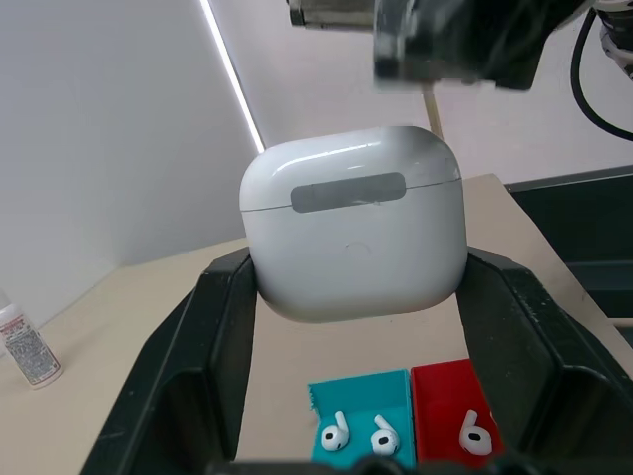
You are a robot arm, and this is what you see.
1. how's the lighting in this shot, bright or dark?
fairly bright
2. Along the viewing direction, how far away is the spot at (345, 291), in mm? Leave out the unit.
89
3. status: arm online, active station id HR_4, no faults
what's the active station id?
the active station id is HR_4.
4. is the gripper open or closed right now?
closed on a white case
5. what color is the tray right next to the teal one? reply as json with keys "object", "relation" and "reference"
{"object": "red tray", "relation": "next to", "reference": "teal tray"}
